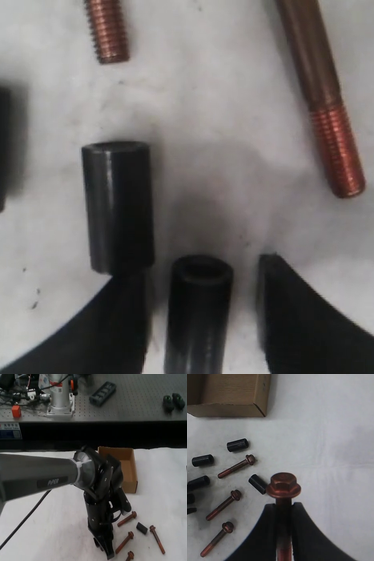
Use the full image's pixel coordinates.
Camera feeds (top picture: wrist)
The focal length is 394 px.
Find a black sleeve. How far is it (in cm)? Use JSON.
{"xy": [197, 327], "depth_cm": 11.1}
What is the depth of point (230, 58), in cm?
11.3
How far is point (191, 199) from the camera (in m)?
0.121
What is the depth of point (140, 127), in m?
0.116
